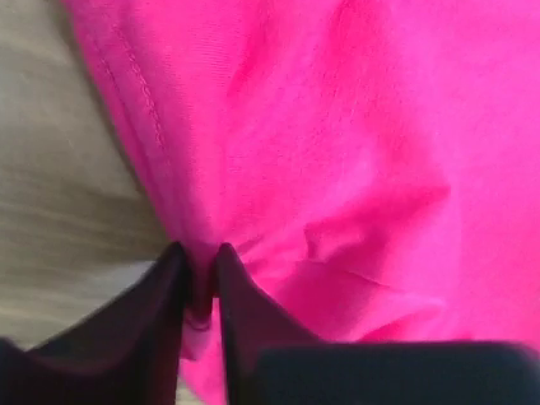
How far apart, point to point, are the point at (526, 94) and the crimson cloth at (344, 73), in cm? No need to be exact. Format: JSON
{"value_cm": 8}

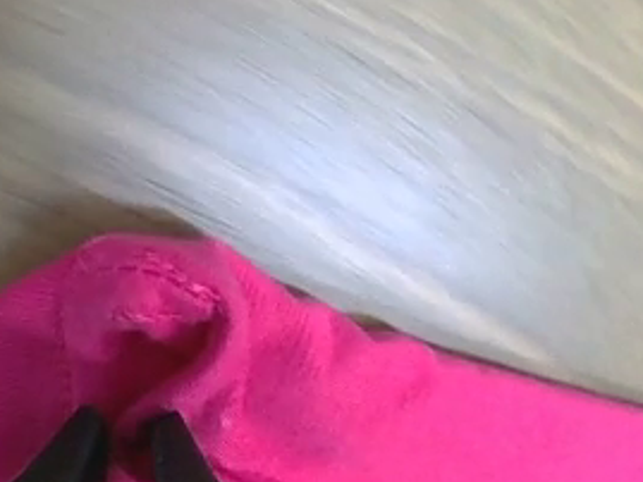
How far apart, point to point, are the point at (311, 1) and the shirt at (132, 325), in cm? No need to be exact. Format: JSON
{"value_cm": 6}

